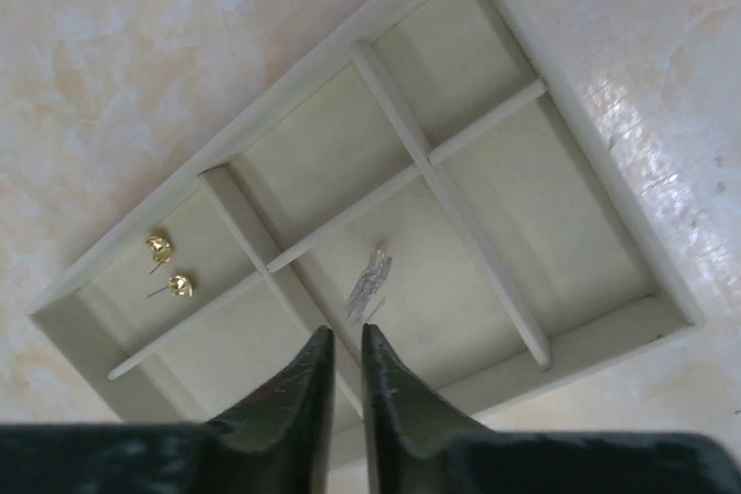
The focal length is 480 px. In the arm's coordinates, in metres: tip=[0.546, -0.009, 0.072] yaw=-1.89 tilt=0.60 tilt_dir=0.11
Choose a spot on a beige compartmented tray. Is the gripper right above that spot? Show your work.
Beige compartmented tray: pixel (410, 148)
Going straight down, the gripper lands at: (377, 289)
Error right in the picture ≈ 0.013 m
Error up in the picture ≈ 0.055 m
Picture right, in the arm's axes = (cos(yaw), sin(yaw)) = (cos(-1.89), sin(-1.89)) = (-0.314, -0.949)
Picture up, in the arm's axes = (-sin(yaw), cos(yaw)) = (0.949, -0.314)
Move = error right * picture right + error up * picture up = 0.013 * (-0.314, -0.949) + 0.055 * (0.949, -0.314) = (0.048, -0.030) m
Goal = tip + move = (0.546, -0.009) + (0.048, -0.030) = (0.594, -0.039) m
Distance to move = sqrt(0.048^2 + (-0.030)^2) = 0.057 m
Lined up (within 0.02 m)? 0.057 >= 0.02, so no
